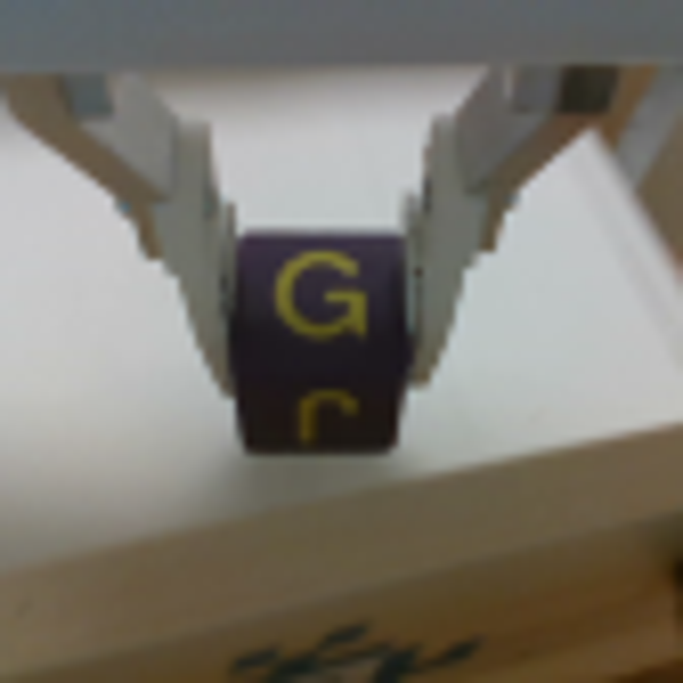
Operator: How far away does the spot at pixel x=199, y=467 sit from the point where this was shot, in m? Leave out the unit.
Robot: 0.218
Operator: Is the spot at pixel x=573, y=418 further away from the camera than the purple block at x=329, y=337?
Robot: yes
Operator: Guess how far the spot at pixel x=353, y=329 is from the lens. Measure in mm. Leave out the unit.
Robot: 191
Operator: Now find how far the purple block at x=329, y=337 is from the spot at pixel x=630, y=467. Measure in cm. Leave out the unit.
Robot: 7.1
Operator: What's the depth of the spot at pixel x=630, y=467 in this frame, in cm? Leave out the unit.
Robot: 18.5
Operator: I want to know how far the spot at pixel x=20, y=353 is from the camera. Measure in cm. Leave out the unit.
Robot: 23.1
